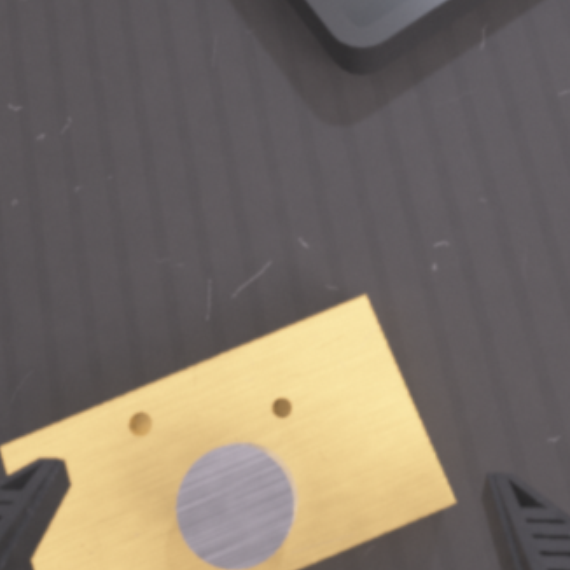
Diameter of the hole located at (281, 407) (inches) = 0.2
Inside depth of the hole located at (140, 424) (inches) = 0.2
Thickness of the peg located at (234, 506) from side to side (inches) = 1.2
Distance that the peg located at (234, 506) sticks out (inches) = 0.3
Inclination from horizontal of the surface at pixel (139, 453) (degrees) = 0
